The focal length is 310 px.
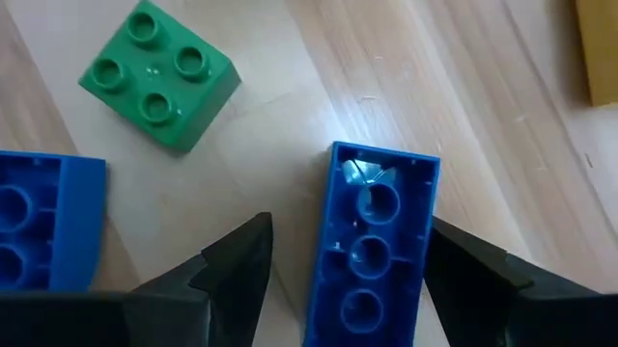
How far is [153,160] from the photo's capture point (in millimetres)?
103

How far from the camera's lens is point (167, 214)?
10.4cm

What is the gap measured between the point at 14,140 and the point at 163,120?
60 mm

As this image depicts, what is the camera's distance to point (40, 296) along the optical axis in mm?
36

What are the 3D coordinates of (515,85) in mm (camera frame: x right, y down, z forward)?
(72, -32, 110)

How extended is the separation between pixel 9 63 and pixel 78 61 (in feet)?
0.07

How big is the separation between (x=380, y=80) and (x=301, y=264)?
0.07m

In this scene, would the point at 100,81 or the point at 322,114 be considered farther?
the point at 322,114

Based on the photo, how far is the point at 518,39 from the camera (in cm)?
11.0

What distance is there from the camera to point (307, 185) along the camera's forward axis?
0.349 feet

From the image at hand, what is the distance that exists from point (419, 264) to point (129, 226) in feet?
0.30

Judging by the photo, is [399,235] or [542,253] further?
[542,253]

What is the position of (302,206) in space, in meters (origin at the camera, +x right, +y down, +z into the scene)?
(-0.004, 0.011, 0.106)

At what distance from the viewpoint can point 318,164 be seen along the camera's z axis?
0.11 metres

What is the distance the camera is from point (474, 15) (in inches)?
4.31

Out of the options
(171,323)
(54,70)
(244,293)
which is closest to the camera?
(171,323)

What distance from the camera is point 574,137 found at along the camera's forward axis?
0.11m
